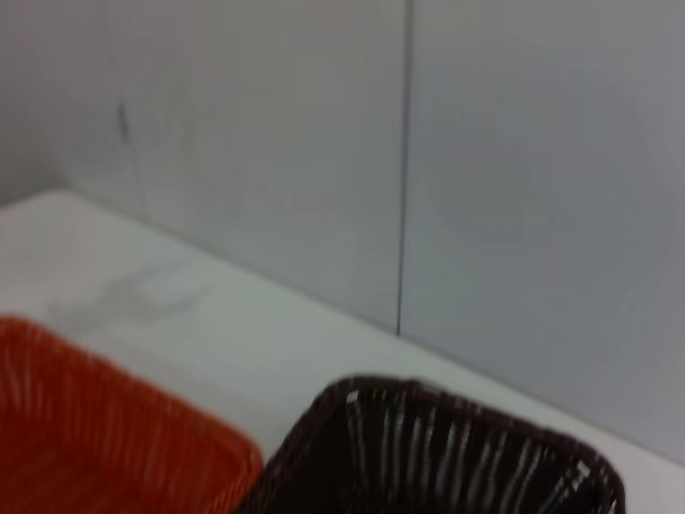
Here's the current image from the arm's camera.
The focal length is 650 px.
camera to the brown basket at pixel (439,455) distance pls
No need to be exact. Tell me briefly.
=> Somewhere near 45 cm.
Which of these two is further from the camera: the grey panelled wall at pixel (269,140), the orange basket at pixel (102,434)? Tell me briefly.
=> the grey panelled wall
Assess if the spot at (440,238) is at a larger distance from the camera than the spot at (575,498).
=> yes
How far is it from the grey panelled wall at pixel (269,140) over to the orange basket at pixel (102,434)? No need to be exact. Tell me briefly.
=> About 31 cm.
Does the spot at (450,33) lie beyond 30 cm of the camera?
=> yes
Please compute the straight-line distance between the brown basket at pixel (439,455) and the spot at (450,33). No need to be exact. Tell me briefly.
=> Close to 30 cm.
